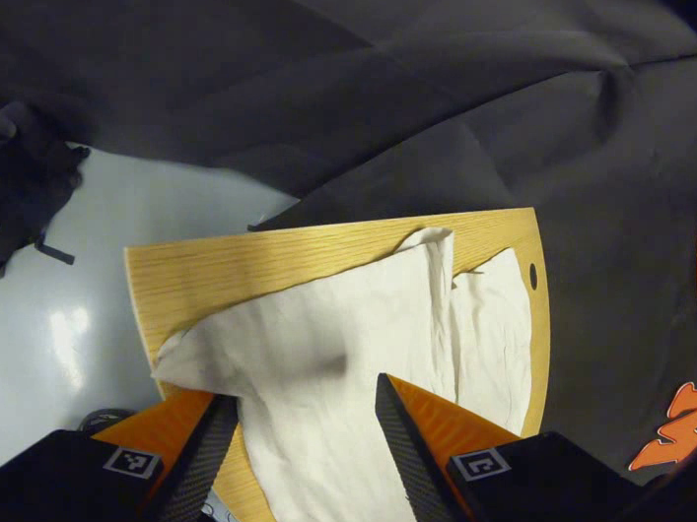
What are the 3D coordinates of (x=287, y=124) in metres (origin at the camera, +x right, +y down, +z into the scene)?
(-0.125, -0.336, 0.614)

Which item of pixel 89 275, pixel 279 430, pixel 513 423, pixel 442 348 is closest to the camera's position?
pixel 279 430

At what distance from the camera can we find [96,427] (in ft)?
1.684

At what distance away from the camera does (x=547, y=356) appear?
2.249 feet

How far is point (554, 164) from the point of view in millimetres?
579

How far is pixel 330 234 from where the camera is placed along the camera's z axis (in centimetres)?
19.9

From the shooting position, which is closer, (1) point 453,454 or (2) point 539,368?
(1) point 453,454

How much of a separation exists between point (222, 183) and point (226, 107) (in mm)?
389

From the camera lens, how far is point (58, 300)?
1.751ft

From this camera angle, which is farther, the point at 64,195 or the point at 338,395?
the point at 64,195

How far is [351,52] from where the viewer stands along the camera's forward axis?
0.402 m

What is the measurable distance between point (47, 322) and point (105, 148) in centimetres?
55.5

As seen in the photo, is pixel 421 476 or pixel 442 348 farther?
pixel 442 348

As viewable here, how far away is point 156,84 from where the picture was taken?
0.412 meters

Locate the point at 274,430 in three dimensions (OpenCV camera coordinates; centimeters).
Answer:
(-3.8, 10.9, 15.0)

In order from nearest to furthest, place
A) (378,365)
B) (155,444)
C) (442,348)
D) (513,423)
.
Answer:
(155,444), (378,365), (442,348), (513,423)

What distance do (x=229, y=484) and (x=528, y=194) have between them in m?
0.822

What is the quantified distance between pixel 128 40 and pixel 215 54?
0.511ft

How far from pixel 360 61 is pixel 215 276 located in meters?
0.483

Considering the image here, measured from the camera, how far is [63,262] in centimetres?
55.2

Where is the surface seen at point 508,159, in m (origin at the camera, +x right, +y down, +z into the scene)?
(0.372, -0.255, 0.620)

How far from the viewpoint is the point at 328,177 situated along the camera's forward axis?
0.918 meters

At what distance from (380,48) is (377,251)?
0.406m
